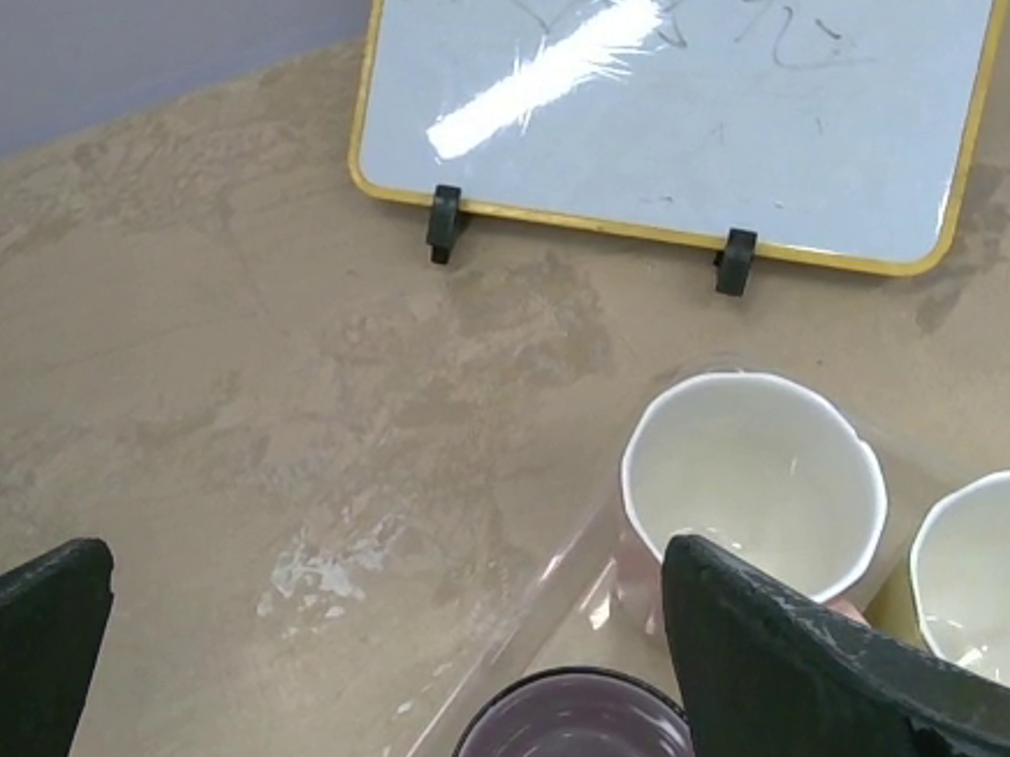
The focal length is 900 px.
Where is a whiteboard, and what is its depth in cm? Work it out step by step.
Position in the image: (700, 31)
Opposite edges: (364, 69), (990, 69)
Size in the image = 990 - 364 = 626 px
Actual size ≈ 30.0 cm
Depth = focal length × actual size / size in the image = 900 × 30.0 / 626 = 43.1 cm
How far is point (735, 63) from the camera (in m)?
0.432
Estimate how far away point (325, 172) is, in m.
0.530
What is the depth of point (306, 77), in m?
0.573
